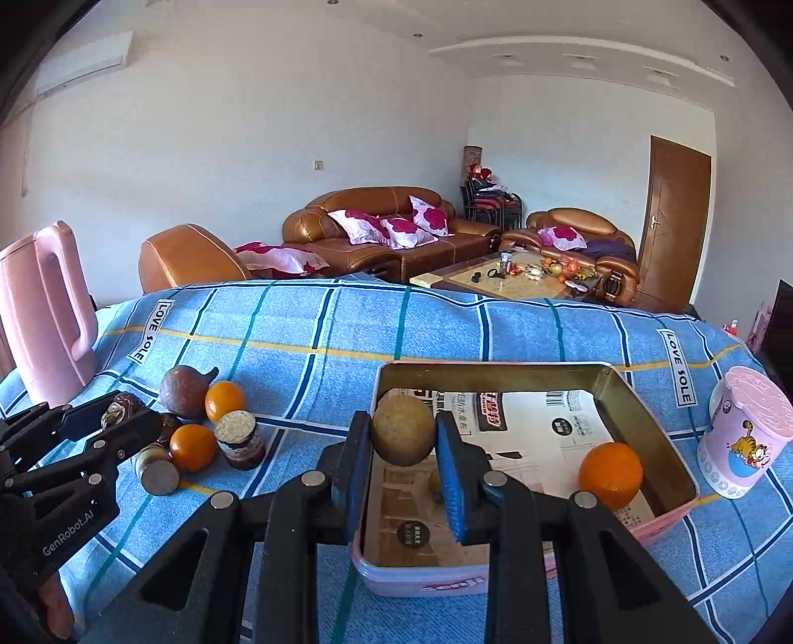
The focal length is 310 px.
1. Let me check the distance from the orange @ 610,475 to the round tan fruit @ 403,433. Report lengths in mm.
My estimate is 139 mm.
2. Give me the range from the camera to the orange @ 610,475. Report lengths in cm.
I'd estimate 13.9 cm.
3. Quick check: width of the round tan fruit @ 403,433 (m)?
About 0.024 m.
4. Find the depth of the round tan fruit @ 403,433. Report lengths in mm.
106 mm.
